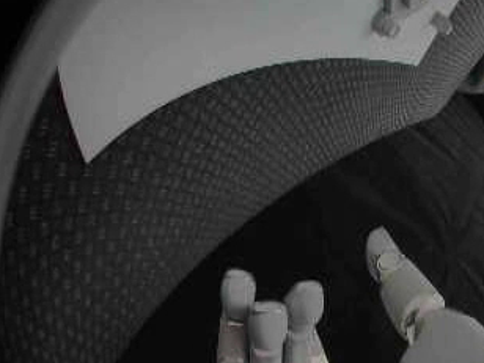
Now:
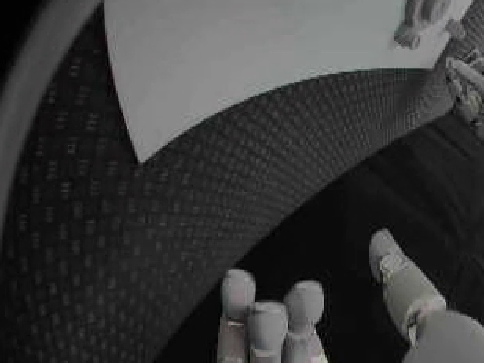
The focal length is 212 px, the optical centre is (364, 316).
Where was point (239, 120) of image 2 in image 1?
[197, 110]
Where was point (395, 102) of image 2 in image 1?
[376, 98]
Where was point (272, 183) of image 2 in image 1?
[238, 177]
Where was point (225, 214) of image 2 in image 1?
[186, 210]
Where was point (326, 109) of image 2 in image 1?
[296, 100]
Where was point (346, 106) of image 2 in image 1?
[320, 98]
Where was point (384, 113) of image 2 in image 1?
[364, 109]
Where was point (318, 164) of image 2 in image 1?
[290, 159]
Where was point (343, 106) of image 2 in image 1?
[316, 97]
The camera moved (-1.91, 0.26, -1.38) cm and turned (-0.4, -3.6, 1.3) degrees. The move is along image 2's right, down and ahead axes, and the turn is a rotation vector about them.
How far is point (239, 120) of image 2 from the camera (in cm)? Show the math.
In image 1: (197, 110)
Lens distortion: too large to triangulate
Depth ≈ 10.4 cm
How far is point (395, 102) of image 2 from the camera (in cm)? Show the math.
In image 1: (376, 98)
Lens distortion: too large to triangulate
Depth ≈ 26.1 cm
